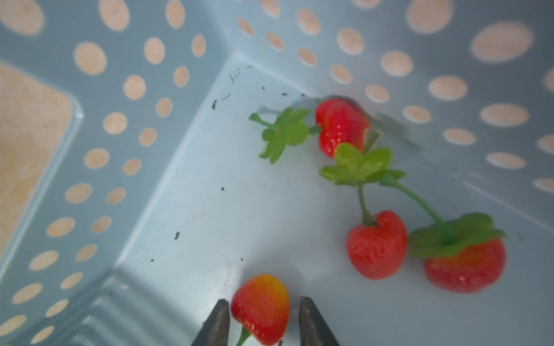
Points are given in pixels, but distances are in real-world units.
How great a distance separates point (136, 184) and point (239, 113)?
0.062m

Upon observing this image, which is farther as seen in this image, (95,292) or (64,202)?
(95,292)

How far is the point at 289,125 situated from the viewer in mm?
100

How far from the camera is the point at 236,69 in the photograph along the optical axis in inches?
4.53

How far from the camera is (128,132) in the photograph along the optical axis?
0.087m

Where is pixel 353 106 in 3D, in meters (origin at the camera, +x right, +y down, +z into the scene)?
(0.033, -0.027, 0.092)

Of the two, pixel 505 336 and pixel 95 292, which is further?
pixel 95 292

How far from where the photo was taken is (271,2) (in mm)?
77

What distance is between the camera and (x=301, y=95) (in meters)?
0.107

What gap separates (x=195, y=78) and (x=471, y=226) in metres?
0.136

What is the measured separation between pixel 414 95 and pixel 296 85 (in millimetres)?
52

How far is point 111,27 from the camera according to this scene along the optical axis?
70mm

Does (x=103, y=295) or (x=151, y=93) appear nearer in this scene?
(x=151, y=93)

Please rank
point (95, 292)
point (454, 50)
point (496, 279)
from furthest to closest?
point (95, 292), point (496, 279), point (454, 50)

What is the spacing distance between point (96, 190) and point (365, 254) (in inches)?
4.47

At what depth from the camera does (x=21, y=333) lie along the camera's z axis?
8.1 centimetres

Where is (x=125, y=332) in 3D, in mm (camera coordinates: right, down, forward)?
(-86, 84, 110)

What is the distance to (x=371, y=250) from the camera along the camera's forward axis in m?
0.082

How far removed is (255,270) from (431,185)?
86mm

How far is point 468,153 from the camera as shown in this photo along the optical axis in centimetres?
8.0

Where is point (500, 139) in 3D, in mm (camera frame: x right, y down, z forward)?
(69, -10, 69)

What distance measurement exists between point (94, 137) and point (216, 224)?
6.2 centimetres

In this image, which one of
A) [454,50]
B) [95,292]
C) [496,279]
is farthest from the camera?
[95,292]
